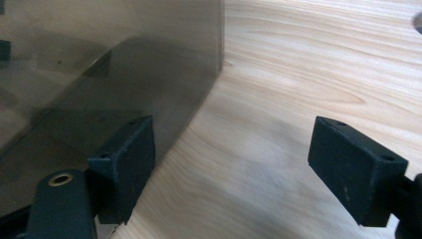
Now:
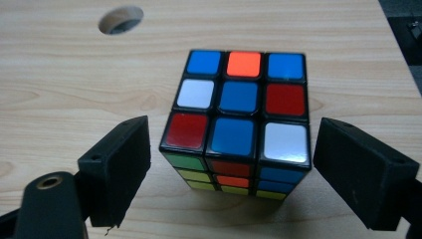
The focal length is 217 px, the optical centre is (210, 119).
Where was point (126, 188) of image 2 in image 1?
on the gripper
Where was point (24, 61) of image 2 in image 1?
[317, 49]
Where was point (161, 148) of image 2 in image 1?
moved
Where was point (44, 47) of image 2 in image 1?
[338, 37]
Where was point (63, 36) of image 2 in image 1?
[360, 29]
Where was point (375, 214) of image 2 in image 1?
on the gripper
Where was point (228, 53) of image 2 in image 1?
out of view
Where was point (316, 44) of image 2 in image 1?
out of view
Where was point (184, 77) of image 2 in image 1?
out of view
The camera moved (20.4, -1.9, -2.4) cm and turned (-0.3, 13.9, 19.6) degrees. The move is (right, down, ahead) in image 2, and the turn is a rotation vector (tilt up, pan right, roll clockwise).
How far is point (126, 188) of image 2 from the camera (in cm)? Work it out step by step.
Same point in image 1: it moves with the camera, so can't triangulate
Depth by eye: about 7.6 cm
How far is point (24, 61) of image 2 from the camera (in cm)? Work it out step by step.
Same point in image 1: (317, 49)
Lens distortion: small
Without the rotation = (317, 49) rotated by (0.3, -13.9, -19.6) degrees = (232, 31)
Parallax in x = 232 - 24 = 208 px
Pixels from centre = 232 - 210 = 22 px
Depth = (focal length * move right - pixels from centre * move ahead) / parallax = (217 * 20.4 - 22 * (-2.4)) / 208 = (4426.8 - (-52.8)) / 208 = 4479.6 / 208 = 21.5 cm
